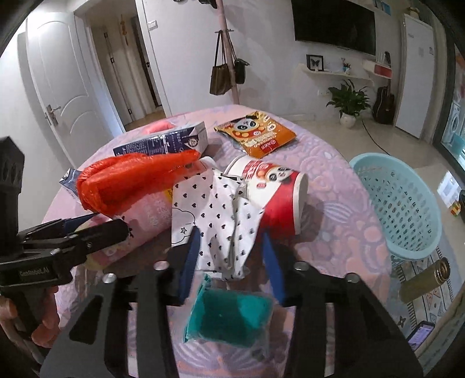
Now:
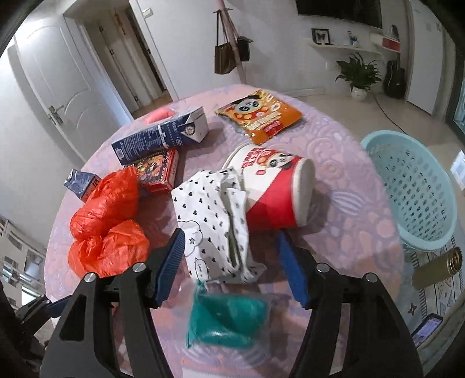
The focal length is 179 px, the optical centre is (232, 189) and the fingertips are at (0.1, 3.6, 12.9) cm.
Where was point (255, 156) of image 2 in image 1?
[253, 168]
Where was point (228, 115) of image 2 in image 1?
[227, 132]
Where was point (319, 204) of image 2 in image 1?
[311, 214]
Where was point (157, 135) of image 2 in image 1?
[161, 144]
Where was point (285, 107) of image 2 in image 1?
[280, 128]
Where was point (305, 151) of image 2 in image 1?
[298, 167]
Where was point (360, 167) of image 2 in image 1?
[348, 182]
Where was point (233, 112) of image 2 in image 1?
[231, 130]
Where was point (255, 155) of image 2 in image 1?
[254, 168]
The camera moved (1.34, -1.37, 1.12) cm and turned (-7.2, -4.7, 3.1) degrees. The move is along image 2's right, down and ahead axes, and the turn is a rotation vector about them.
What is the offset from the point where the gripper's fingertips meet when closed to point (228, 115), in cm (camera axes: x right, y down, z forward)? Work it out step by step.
Match in image 1: (227, 132)
Lens distortion: small
Without the rotation = (227, 132) rotated by (7.2, 4.7, -3.1) degrees = (238, 106)
Disparity in x = 238 − 228 = 10 px
Pixels from centre = 238 − 232 = 6 px
Depth = (focal length × move right − pixels from centre × move ahead) ÷ disparity = (179 × 1.34 − 6 × 1.12) ÷ 10 = (239.86 − 6.72) ÷ 10 = 233.14 ÷ 10 = 23.3 cm
Right of the camera ≈ -0.5 cm
Down from the camera ≈ -10.2 cm
From the fingertips = (right, down, depth) − fingertips = (-0.5, -10.2, 23.3) − (0.1, 3.6, 12.9) = (-0.6, -13.8, 10.4) cm
Is that point where the fingertips would close? no
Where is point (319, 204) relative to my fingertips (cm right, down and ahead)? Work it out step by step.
Match in image 1: (311, 214)
Lens distortion: small
Without the rotation = (311, 214) rotated by (7.2, 4.7, -3.1) degrees = (329, 187)
Disparity in y = 187 − 204 = -17 px
Pixels from centre = 187 − 189 = -2 px
Depth = (focal length × move down − pixels from centre × move ahead) ÷ disparity = (179 × (-1.37) − (-2) × 1.12) ÷ (-17) = (-245.23 − (-2.24)) ÷ (-17) = -242.99 ÷ (-17) = 14.3 cm
Right of the camera ≈ 7.6 cm
Down from the camera ≈ 1.4 cm
From the fingertips = (right, down, depth) − fingertips = (7.6, 1.4, 14.3) − (0.1, 3.6, 12.9) = (7.5, -2.2, 1.4) cm
Is that point where the fingertips would close? no
